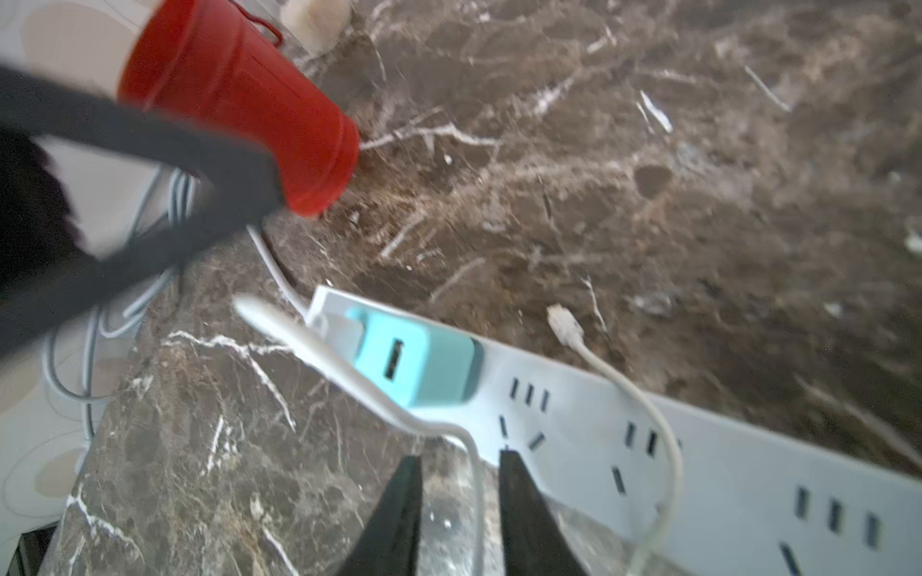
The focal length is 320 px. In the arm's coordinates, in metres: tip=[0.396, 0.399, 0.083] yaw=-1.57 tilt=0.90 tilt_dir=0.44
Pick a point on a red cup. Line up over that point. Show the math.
Red cup: at (239, 99)
Spot straight below the gripper: (528, 446)
Offset right in the image ≈ -0.134 m
Offset up in the image ≈ 0.172 m
Image right, in the arm's axes = (cos(yaw), sin(yaw)) = (cos(-1.57), sin(-1.57)) = (0.001, -1.000)
Image up, in the arm's axes = (-sin(yaw), cos(yaw)) = (1.000, 0.001)
Move = offset right × image right + offset up × image up = -0.134 × (0.001, -1.000) + 0.172 × (1.000, 0.001) = (0.172, 0.134) m
Target = tip + move = (0.396, 0.399) + (0.172, 0.134) = (0.568, 0.533) m
Distance to move = √(0.172² + 0.134²) = 0.218 m
Lined up before the move (within 0.02 m)? 0.218 ≥ 0.02, so no
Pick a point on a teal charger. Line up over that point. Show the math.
Teal charger: at (420, 369)
Spot straight below the gripper: (528, 446)
Offset right in the image ≈ -0.009 m
Offset up in the image ≈ 0.027 m
Image right, in the arm's axes = (cos(yaw), sin(yaw)) = (cos(-1.57), sin(-1.57)) = (0.001, -1.000)
Image up, in the arm's axes = (-sin(yaw), cos(yaw)) = (1.000, 0.001)
Move = offset right × image right + offset up × image up = -0.009 × (0.001, -1.000) + 0.027 × (1.000, 0.001) = (0.027, 0.009) m
Target = tip + move = (0.396, 0.399) + (0.027, 0.009) = (0.423, 0.408) m
Distance to move = √(0.027² + 0.009²) = 0.028 m
Lined up before the move (within 0.02 m)? 0.028 ≥ 0.02, so no
